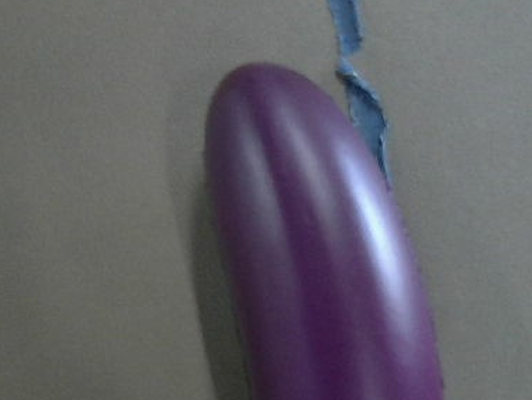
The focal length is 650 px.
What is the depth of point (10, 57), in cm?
16.8
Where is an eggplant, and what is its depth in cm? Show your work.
Pixel: (318, 257)
Opposite edges: (247, 358), (432, 330)
Size in the image = √((432 − 247)² + (358 − 330)²) = 187 px
True size ≈ 4.1 cm
Distance = focal length × true size / size in the image = 650 × 4.1 / 187 = 14.3 cm
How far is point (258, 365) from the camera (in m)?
0.142
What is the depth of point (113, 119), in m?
0.169
